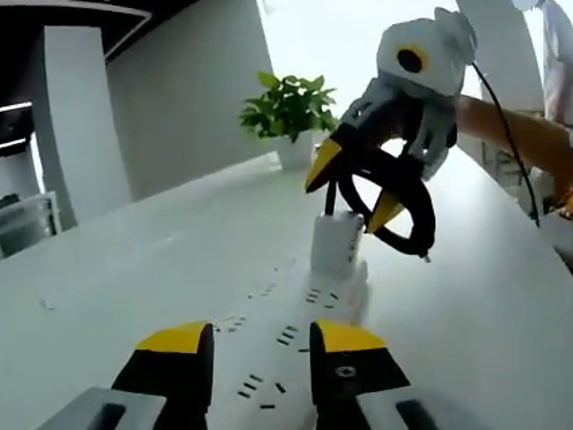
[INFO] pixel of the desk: (80, 298)
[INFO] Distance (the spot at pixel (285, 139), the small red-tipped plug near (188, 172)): not in frame
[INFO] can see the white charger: true
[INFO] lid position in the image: no lid in view
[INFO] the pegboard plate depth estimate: not found
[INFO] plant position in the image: (283, 109)
